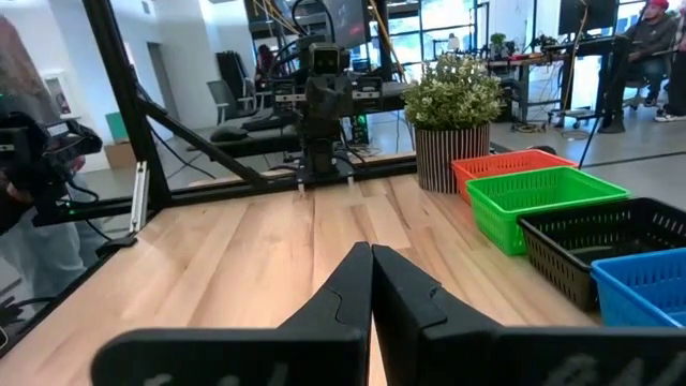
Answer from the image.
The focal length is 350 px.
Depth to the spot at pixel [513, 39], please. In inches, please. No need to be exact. Roughly 144 in from the viewpoint.
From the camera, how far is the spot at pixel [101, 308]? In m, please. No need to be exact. The camera is 0.42 m from the spot at pixel [101, 308].
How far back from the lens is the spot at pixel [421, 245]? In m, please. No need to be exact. It's roughly 0.47 m from the lens.
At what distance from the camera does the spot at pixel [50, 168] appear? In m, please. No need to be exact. I'd estimate 0.69 m.
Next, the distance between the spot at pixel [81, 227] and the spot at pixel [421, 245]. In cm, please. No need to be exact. Estimated: 74 cm.
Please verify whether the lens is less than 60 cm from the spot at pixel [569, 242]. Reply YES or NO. YES.
